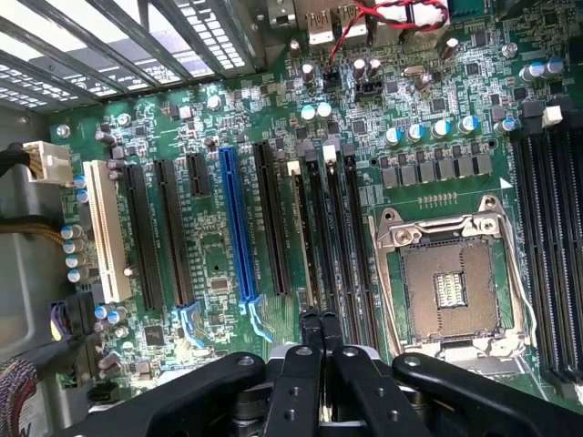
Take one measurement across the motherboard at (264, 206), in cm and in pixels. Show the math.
Actual size ≈ 29.9 cm
Endpoints: (63, 206), (567, 206)
Size in the image = 567 − 63 = 504 px
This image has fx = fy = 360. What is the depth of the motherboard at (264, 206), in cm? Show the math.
Depth = focal length × actual size ÷ size in the image = 360 × 29.9 ÷ 504 = 21.4 cm
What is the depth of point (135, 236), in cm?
21.5
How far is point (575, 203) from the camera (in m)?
0.193
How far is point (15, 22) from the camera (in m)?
0.136
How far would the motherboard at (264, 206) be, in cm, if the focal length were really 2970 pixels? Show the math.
Depth = focal length × actual size ÷ size in the image = 2970 × 29.9 ÷ 504 = 176.2 cm
